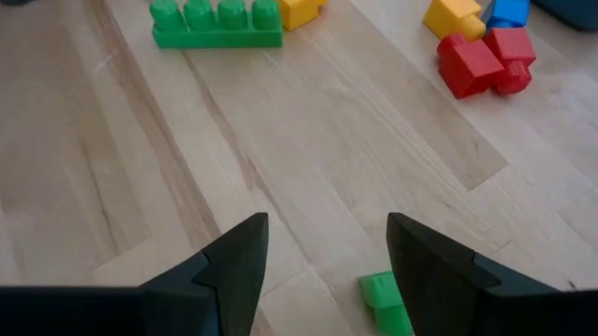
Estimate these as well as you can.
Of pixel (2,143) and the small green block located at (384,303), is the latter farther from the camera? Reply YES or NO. NO
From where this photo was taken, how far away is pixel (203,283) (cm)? ~5.9 cm
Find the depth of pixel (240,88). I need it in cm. ~29.3 cm
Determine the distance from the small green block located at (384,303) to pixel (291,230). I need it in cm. ~8.4 cm
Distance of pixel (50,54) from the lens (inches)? ~12.3 in
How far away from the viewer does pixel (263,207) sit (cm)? ~24.4 cm
